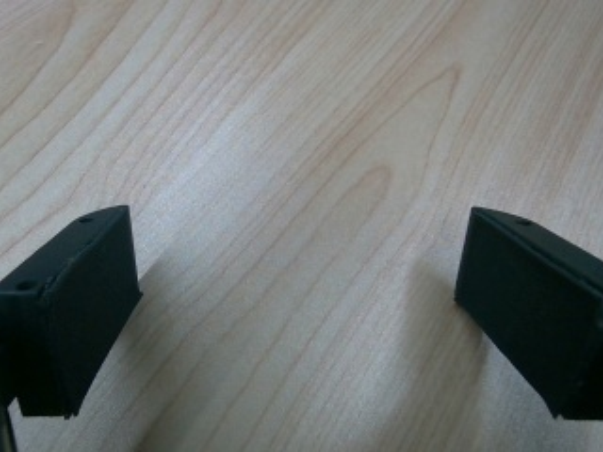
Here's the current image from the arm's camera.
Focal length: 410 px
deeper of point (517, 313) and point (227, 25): point (227, 25)
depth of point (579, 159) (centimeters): 12.6
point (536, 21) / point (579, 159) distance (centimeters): 6.0
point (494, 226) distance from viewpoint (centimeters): 8.2
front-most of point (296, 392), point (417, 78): point (296, 392)
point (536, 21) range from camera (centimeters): 15.3
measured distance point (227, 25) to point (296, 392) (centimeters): 12.1
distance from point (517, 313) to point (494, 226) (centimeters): 1.7
